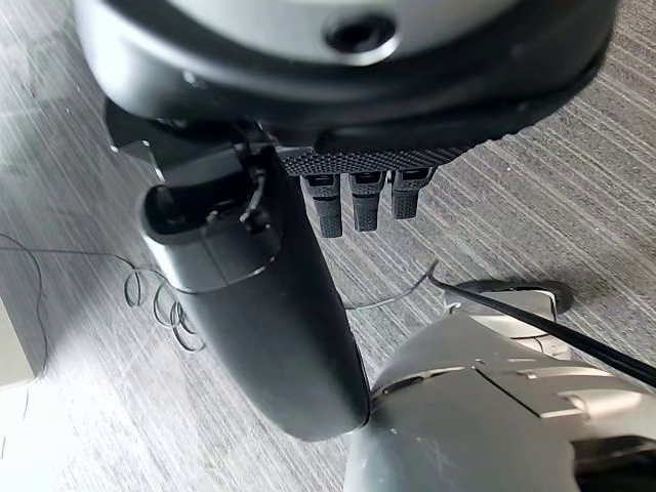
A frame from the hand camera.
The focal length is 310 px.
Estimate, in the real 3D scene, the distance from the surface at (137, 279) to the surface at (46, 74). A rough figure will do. 90 centimeters
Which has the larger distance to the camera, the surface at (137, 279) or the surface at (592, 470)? the surface at (137, 279)
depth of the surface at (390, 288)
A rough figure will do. 65 centimeters
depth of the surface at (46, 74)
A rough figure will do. 113 centimeters
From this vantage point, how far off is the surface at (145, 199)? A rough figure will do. 6 centimeters
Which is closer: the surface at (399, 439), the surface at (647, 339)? the surface at (399, 439)
